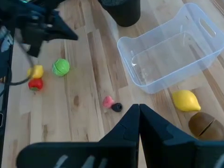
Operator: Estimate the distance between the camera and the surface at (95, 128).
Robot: 15.2 inches
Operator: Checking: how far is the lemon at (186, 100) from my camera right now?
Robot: 11.6 inches
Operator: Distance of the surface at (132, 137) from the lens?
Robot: 2.4 inches
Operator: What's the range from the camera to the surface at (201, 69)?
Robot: 13.1 inches
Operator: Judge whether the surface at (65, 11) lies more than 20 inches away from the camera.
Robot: yes
